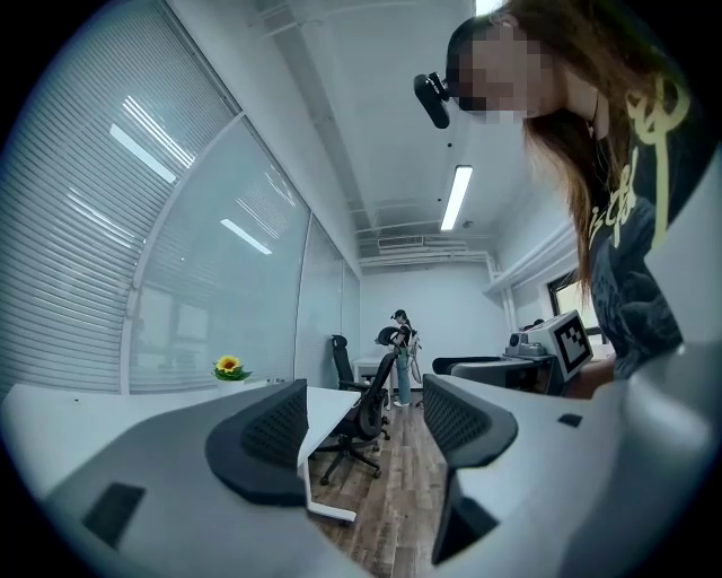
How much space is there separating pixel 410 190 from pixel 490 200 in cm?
146.6

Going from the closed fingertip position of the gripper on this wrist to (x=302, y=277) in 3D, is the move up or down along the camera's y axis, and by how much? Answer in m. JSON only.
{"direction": "up", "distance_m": 0.180}

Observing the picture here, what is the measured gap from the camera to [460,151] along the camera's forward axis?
5.467 feet

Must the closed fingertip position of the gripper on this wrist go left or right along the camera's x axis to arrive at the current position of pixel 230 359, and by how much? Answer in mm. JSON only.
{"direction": "left", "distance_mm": 526}

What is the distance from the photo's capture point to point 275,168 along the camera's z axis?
42.82 inches

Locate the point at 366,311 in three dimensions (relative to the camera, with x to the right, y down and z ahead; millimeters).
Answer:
(52, 431, 3638)

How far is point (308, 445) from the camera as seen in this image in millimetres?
328

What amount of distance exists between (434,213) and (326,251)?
2.357m

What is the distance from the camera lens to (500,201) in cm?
235.1

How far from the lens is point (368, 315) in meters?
3.597

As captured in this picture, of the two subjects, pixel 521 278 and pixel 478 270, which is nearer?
pixel 521 278

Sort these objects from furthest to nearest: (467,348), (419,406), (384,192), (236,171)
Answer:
(467,348) → (384,192) → (419,406) → (236,171)

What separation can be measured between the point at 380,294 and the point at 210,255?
325.3 centimetres

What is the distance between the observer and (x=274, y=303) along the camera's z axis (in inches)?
43.64

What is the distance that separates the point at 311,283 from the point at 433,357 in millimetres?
2752

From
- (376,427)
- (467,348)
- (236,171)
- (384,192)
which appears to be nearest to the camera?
(236,171)

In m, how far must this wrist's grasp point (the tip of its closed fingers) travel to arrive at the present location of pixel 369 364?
2.783

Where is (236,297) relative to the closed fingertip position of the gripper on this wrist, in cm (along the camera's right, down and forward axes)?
(-69.9, -1.9, 68.6)

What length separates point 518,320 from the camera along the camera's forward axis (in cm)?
259.6

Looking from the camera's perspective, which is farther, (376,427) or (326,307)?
(326,307)

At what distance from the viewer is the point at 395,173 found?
226.3 cm

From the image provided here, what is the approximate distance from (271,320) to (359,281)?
8.891ft

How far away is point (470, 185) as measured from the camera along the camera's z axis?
219.2 cm

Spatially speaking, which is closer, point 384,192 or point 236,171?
point 236,171

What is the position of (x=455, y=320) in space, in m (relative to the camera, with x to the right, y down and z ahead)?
(1.876, 0.595, 3.216)

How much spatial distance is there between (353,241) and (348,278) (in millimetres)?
900

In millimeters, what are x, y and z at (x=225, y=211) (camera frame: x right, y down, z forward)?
(-736, -423, 706)
